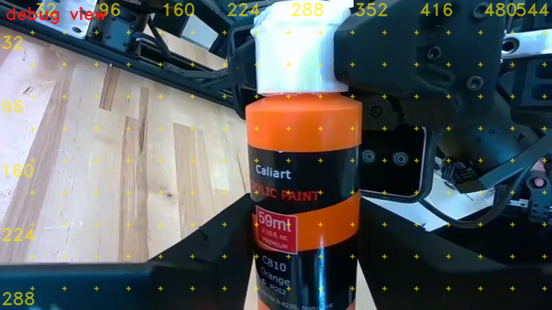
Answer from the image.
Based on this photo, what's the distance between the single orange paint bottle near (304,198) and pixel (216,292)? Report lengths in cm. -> I get 3.3 cm.
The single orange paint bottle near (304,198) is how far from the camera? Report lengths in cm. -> It's 7.8 cm away.
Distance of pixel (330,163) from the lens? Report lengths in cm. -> Pixel (330,163) sits about 7.7 cm away.
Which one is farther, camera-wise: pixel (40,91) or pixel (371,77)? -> That's pixel (40,91).
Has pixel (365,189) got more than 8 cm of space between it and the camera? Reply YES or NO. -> YES
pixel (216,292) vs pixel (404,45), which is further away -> I think pixel (404,45).
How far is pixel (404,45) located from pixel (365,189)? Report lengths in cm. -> About 9.4 cm.
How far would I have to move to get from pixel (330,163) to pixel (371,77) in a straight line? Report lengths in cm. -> Close to 2.6 cm.
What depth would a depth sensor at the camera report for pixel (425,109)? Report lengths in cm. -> Around 11.1 cm.
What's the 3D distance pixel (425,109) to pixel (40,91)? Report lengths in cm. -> Best guess: 35.7 cm.
